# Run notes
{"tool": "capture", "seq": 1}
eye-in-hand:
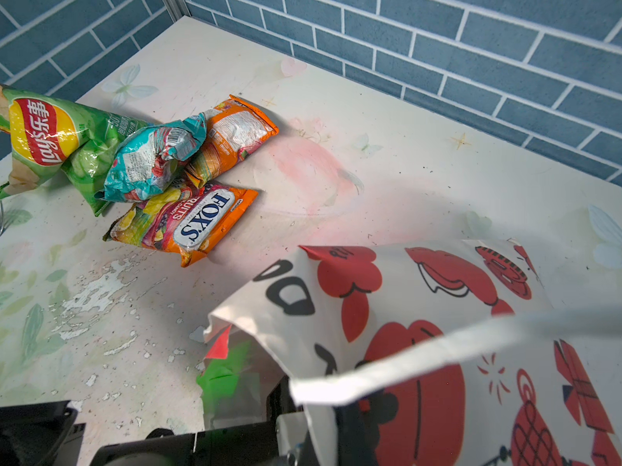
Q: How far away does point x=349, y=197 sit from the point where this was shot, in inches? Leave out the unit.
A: 15.0
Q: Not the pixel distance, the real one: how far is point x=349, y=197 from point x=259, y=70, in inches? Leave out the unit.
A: 12.7
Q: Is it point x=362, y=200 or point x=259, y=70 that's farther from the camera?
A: point x=259, y=70
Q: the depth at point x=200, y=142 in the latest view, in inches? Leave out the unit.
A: 14.5
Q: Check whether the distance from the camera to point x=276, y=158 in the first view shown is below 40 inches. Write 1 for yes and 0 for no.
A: 1
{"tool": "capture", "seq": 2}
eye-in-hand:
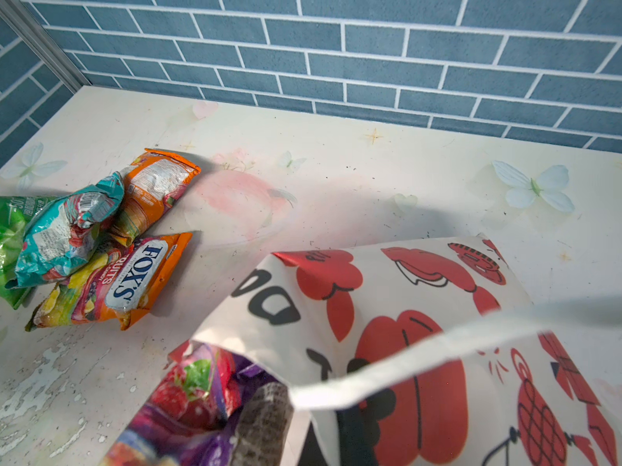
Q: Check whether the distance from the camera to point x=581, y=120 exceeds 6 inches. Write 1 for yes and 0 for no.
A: 1
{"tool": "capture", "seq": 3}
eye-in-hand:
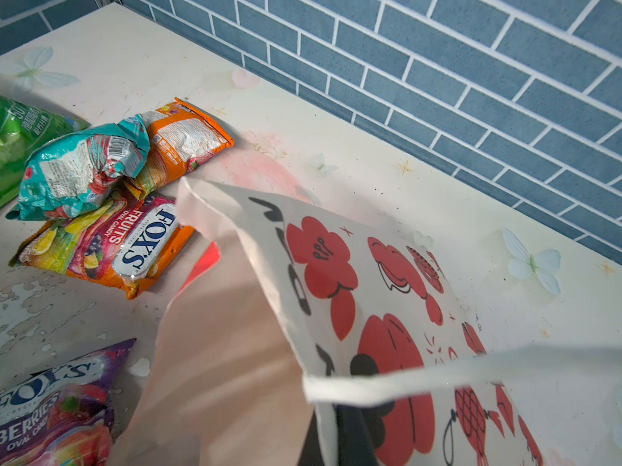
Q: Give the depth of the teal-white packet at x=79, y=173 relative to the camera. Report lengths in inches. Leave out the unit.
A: 12.2
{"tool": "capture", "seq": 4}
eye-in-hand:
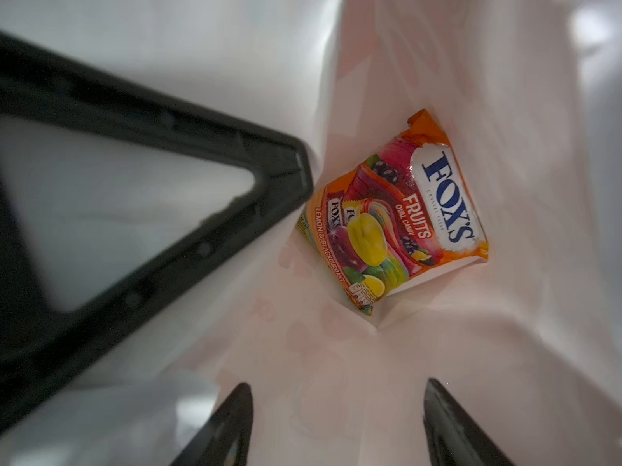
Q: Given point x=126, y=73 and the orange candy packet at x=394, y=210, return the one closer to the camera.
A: point x=126, y=73
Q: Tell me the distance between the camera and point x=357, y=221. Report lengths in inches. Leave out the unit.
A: 7.4
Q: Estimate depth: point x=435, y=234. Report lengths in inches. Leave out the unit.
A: 6.4
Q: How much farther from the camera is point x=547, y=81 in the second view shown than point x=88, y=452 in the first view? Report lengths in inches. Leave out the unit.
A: 2.2
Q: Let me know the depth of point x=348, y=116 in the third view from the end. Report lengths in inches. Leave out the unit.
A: 19.9
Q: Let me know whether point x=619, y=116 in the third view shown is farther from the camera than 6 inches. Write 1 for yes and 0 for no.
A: 1
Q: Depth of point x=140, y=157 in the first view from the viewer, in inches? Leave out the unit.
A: 13.8
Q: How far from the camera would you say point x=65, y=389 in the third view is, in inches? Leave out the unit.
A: 9.3
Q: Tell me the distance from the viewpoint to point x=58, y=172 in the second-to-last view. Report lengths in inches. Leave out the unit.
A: 12.2
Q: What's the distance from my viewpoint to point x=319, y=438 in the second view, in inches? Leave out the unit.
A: 2.5
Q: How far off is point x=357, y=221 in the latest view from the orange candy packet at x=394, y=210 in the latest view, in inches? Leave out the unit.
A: 1.1
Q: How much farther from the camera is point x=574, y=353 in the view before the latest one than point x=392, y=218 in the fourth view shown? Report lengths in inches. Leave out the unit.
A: 6.2
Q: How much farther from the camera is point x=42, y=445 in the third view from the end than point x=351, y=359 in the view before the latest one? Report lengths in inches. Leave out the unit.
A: 7.8
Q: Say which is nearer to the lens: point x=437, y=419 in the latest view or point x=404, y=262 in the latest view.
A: point x=437, y=419 in the latest view
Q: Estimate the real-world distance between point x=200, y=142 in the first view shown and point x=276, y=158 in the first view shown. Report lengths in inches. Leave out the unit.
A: 4.3
